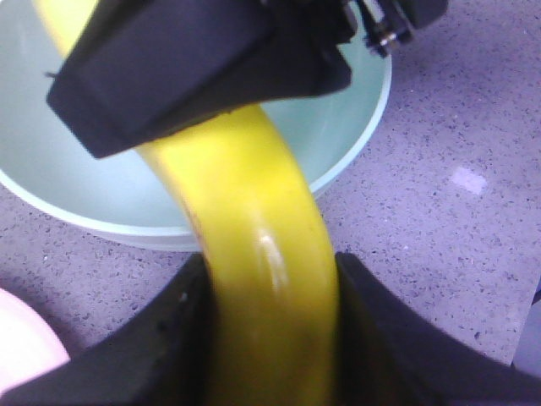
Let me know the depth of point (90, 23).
85 mm.
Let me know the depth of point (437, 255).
258 mm.
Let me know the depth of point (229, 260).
97 mm.
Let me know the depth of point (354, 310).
89 mm.
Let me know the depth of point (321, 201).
271 mm.
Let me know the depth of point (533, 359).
236 mm.
